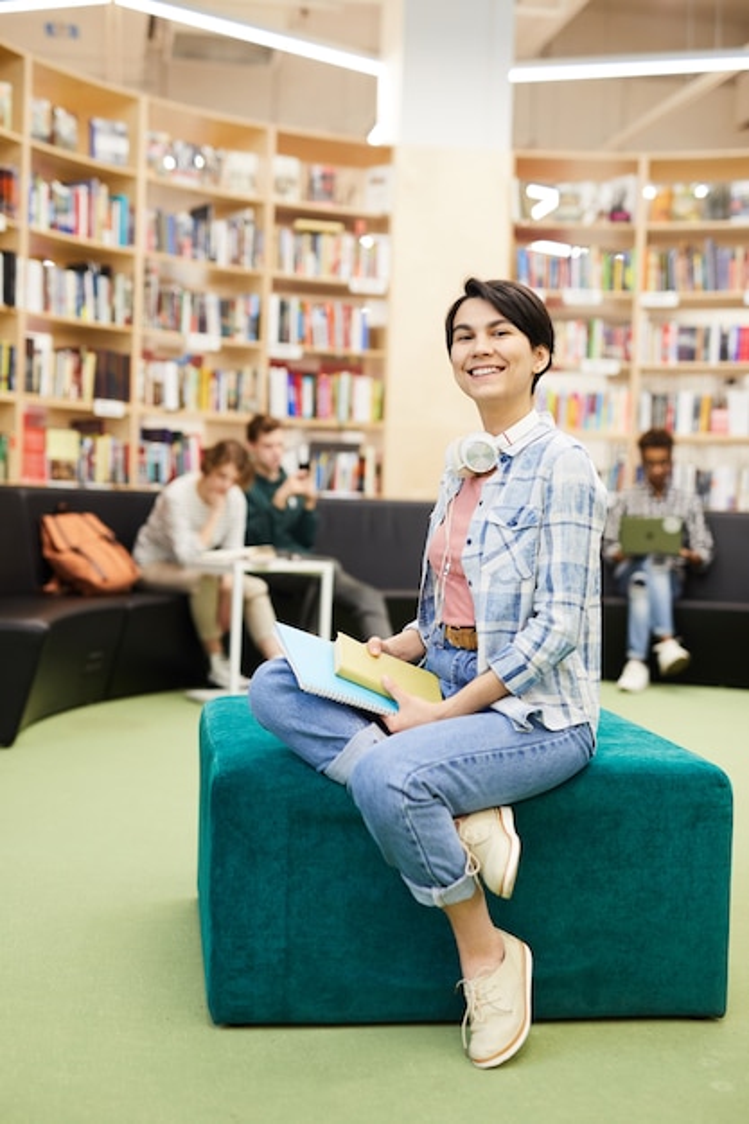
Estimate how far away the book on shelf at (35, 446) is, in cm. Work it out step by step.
Endpoints: (35, 408), (35, 483)
Real size ≈ 38.3 cm
Size in pixels = 483 - 408 = 75 px
Focal length ≈ 1320 px
Distance from the camera = focal length × real size / size in pixels = 1320 × 38.3 / 75 = 674.1 cm
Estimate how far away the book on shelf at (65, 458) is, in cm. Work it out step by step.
Endpoints: (63, 428), (61, 481)
Real size ≈ 27.5 cm
Size in pixels = √((63 - 61)² + (481 - 428)²) = 53 px
Distance from the camera = focal length × real size / size in pixels = 1320 × 27.5 / 53 = 684.9 cm
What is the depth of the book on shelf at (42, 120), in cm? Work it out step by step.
Endpoints: (42, 98), (41, 141)
Real size ≈ 21.2 cm
Size in pixels = √((42 - 41)² + (141 - 98)²) = 43 px
Distance from the camera = focal length × real size / size in pixels = 1320 × 21.2 / 43 = 650.8 cm
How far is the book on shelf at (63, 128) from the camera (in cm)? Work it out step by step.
Endpoints: (64, 108), (64, 148)
Real size ≈ 20.6 cm
Size in pixels = 148 - 108 = 40 px
Distance from the camera = focal length × real size / size in pixels = 1320 × 20.6 / 40 = 679.8 cm
